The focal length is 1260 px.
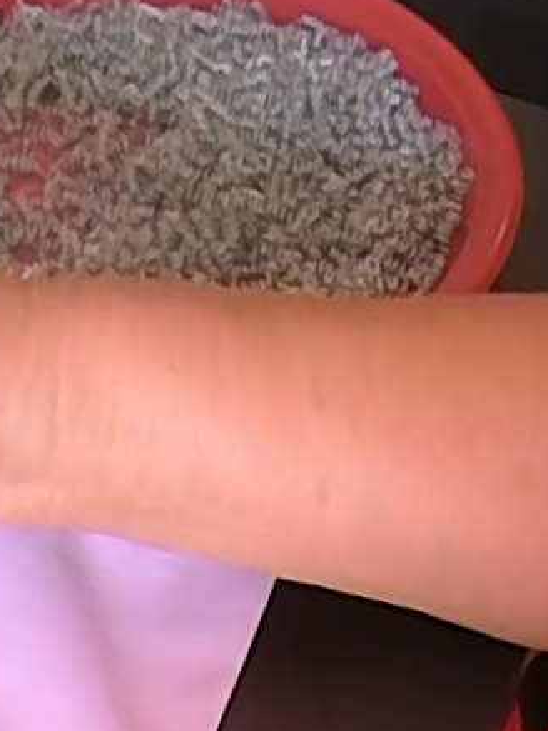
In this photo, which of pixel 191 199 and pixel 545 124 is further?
pixel 545 124

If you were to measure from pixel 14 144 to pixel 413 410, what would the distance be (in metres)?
0.222

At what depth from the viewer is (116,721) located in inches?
11.66

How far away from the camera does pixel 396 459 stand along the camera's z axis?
26.7 cm

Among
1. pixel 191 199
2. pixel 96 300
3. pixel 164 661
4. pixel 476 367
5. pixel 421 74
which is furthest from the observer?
pixel 421 74

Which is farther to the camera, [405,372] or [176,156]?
[176,156]

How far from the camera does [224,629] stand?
31.3cm

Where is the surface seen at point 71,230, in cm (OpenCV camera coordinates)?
(-6.4, -4.3, 40.5)

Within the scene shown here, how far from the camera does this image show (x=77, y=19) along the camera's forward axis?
1.534ft

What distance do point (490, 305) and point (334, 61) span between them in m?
0.181

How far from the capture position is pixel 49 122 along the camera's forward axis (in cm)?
44.3

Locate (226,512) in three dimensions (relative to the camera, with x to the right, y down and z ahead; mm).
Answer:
(-10, 31, 267)

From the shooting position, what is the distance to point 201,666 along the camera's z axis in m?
0.307

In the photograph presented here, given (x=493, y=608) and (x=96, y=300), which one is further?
(x=493, y=608)

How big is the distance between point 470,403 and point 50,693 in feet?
0.395

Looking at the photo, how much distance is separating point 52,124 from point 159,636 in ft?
0.672

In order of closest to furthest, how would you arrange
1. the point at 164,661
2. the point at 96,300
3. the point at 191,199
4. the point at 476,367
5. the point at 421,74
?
the point at 96,300
the point at 476,367
the point at 164,661
the point at 191,199
the point at 421,74

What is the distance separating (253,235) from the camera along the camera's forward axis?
39.8cm

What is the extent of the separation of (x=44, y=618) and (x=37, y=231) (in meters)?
0.141

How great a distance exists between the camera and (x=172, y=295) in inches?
10.25

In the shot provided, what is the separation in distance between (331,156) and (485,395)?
16.6 cm

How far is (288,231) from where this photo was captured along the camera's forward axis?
1.319 ft

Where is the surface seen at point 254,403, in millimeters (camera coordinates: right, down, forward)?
(-4, 8, 257)
